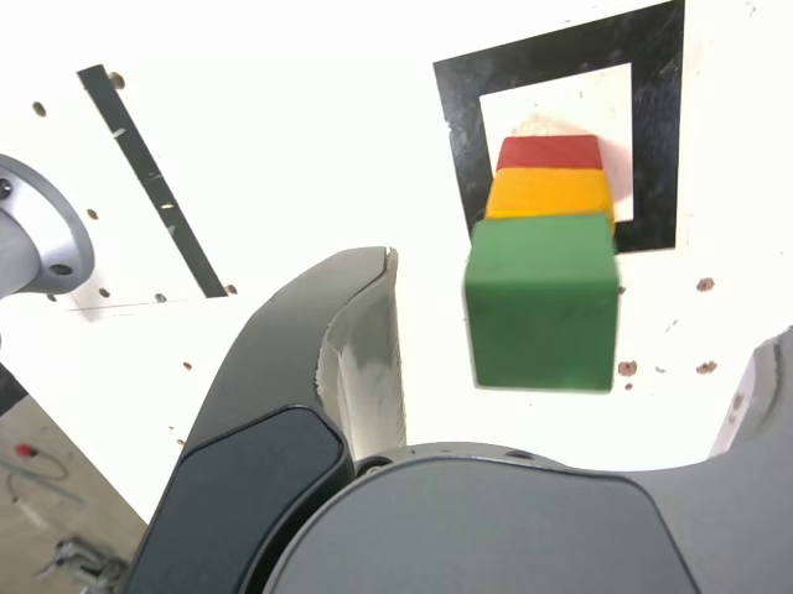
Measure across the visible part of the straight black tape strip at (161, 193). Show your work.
Physical span ≈ 15.1 cm
Opposite edges: (89, 67), (221, 296)
Apparent span = √((221 - 89)² + (296 - 67)²) = 264 px
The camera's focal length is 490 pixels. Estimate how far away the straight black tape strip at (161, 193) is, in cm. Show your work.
Depth = focal length · physical span / apparent span = 490 · 15.1 / 264 = 28.0 cm
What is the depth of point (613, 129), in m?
0.21
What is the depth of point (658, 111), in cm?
20.0
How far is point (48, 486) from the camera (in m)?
2.51
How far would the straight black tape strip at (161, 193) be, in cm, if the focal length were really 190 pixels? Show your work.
Depth = focal length · physical span / apparent span = 190 · 15.1 / 264 = 10.9 cm
